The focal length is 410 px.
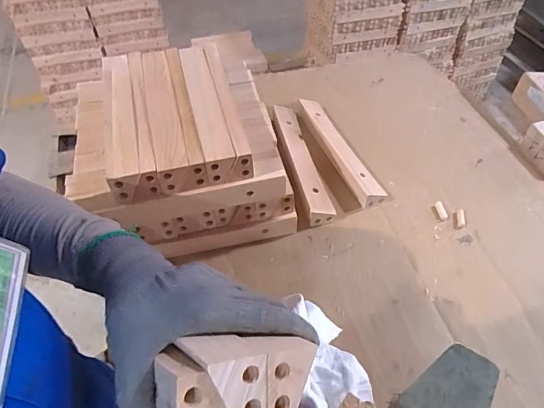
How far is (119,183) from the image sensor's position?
17.90 inches

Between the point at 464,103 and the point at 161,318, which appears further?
the point at 464,103

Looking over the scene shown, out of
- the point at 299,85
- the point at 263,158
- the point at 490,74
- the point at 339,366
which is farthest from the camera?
the point at 490,74

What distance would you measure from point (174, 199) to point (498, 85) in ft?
6.99

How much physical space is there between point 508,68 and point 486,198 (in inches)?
71.26

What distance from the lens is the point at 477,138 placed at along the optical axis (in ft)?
2.25

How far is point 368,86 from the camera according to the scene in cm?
81.3

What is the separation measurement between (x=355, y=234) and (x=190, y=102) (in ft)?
0.94

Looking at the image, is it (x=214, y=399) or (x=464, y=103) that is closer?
(x=214, y=399)

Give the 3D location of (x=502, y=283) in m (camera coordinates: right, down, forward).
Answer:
(0.306, 0.106, 0.515)

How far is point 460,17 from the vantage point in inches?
57.76

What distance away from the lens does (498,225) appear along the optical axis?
1.893ft

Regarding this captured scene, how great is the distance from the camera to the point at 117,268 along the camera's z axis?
0.944 feet

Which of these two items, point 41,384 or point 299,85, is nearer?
point 41,384

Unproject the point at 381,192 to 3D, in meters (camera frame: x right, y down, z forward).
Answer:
(0.166, -0.017, 0.604)

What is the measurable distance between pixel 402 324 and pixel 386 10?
1.22 metres

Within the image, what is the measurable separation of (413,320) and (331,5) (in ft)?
3.83

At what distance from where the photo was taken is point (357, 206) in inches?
24.12

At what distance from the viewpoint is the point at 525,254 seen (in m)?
0.54

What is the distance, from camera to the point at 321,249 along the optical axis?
0.56 metres

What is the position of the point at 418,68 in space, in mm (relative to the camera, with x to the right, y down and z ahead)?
(304, -282, 820)

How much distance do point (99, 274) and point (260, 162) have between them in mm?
259

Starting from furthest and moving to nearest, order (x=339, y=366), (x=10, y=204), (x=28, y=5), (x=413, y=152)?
(x=28, y=5), (x=413, y=152), (x=339, y=366), (x=10, y=204)
